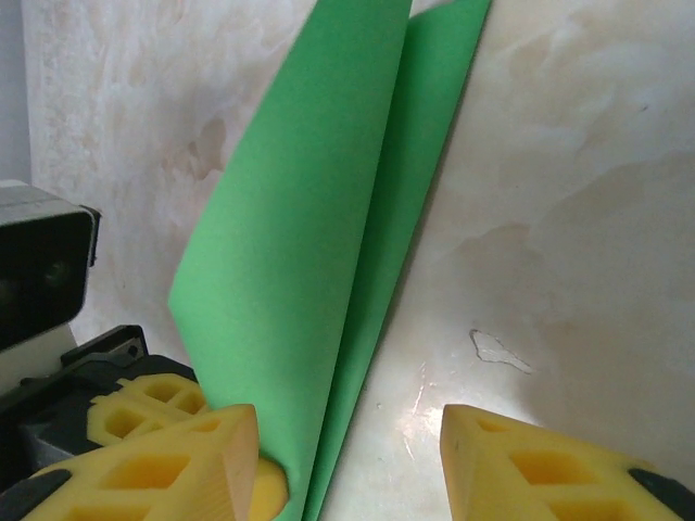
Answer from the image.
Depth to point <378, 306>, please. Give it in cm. About 12.4 cm.
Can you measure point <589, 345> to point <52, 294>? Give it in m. My estimate is 0.151 m.
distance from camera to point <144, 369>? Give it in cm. Approximately 15.4 cm.
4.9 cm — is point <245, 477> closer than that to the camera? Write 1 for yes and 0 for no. 0
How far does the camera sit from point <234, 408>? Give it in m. Around 0.087 m.
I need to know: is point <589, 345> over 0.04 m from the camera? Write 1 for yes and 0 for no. 1
